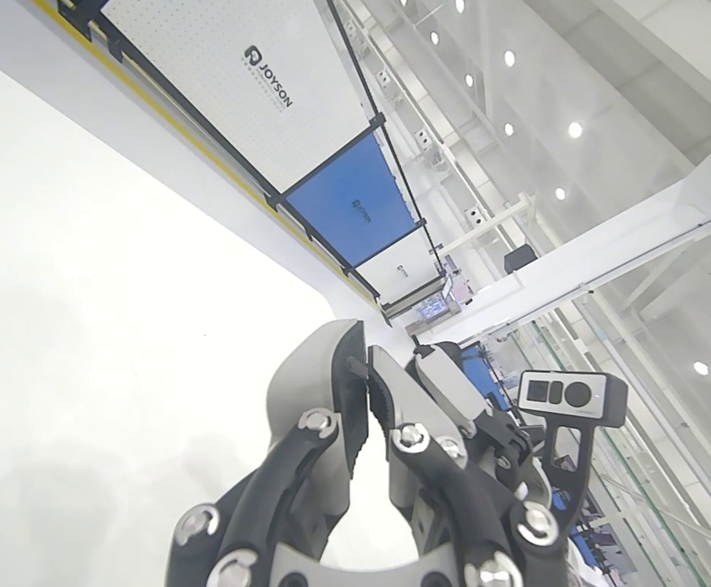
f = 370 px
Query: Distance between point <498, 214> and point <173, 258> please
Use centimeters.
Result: It's about 491.2 cm.
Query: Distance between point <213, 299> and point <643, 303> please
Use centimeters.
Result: It's about 498.5 cm.
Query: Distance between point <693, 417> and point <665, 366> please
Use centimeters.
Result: It's about 63.0 cm.
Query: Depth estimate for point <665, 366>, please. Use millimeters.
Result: The depth is 3903 mm.
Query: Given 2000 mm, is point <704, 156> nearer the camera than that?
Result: No.
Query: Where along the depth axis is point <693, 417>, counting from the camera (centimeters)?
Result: Approximately 363.5 cm.
